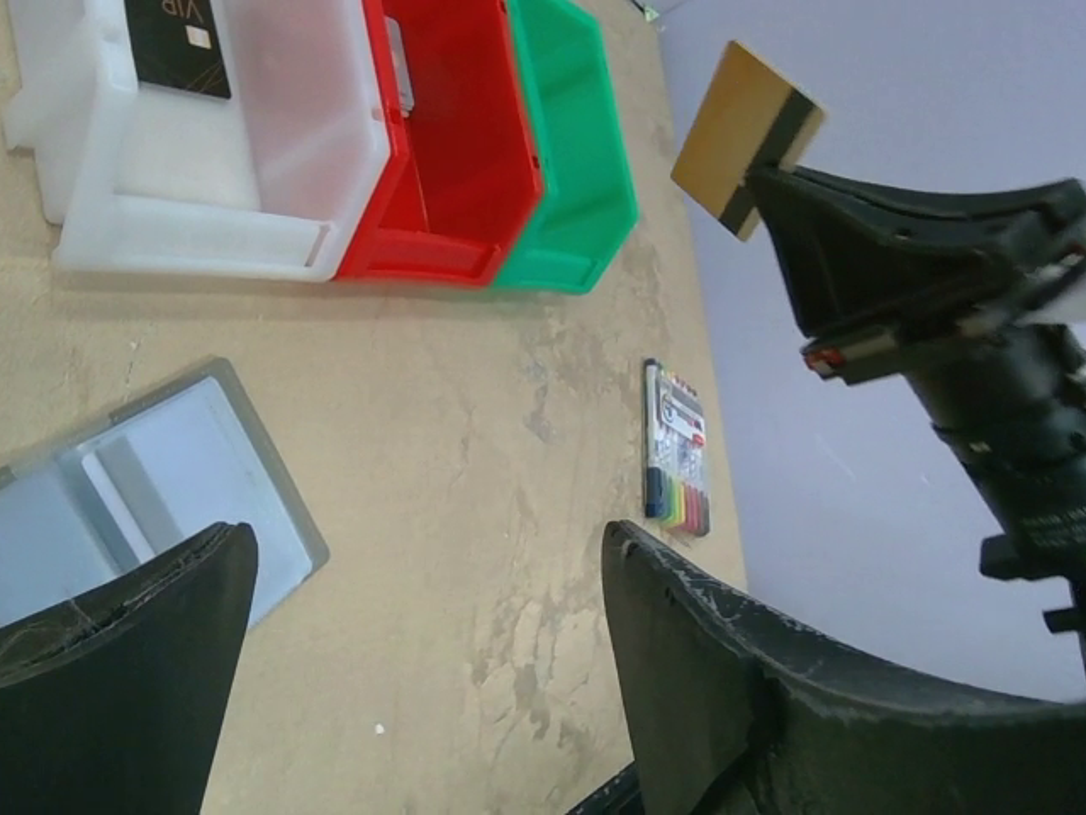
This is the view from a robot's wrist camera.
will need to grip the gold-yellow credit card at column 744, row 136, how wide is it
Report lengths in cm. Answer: 4.6 centimeters
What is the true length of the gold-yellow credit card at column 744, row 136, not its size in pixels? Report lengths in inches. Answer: 2.8 inches
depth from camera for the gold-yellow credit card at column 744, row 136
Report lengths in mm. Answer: 324 millimeters
